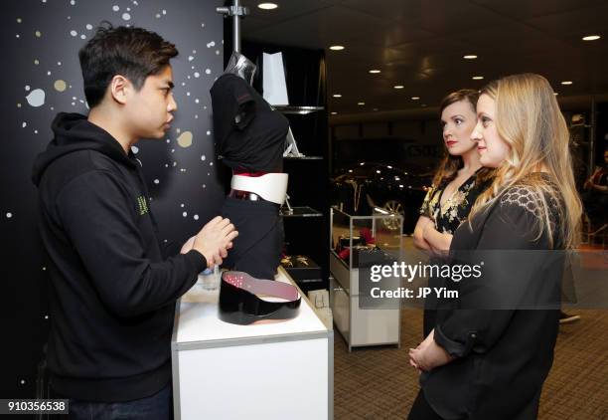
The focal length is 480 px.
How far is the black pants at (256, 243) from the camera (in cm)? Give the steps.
Endpoints: (260, 199), (260, 278)
Actual size ≈ 25.6 cm
Size in pixels = 278 - 199 = 79 px
Depth = focal length × actual size / size in pixels = 480 × 25.6 / 79 = 155.5 cm
